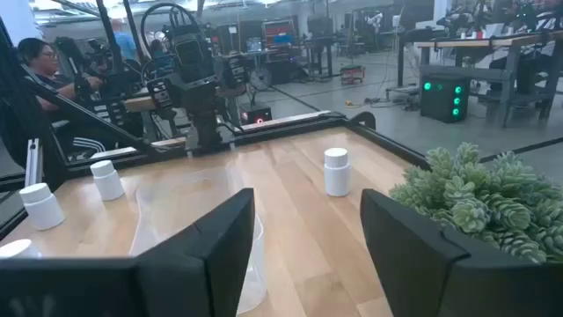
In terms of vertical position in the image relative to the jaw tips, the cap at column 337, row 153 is further up.
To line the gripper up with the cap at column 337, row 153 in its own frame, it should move 7.8 centimetres right and 9.9 centimetres down.
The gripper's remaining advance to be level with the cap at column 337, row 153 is 32.8 centimetres.
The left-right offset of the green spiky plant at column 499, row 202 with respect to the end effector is 13.7 centimetres right.
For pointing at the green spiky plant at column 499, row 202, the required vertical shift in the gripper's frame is down.
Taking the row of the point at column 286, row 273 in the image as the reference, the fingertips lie above it.
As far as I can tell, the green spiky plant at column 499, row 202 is 19.0 centimetres from the camera.
